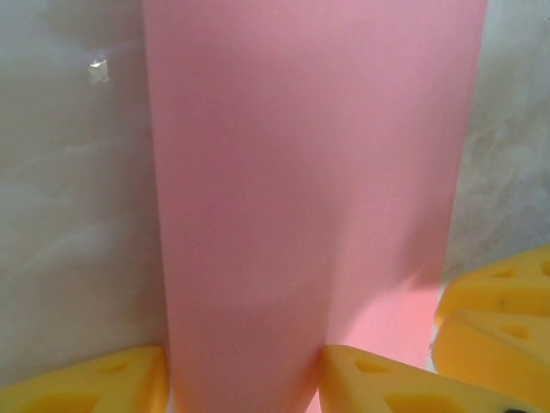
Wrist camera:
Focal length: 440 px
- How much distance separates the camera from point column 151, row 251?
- 3.2 in
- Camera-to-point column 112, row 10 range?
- 2.6 in
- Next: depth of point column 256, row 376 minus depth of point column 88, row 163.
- 0.9 in
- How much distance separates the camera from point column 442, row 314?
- 4.5 in
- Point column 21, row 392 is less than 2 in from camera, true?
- nope
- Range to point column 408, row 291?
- 4.9 in
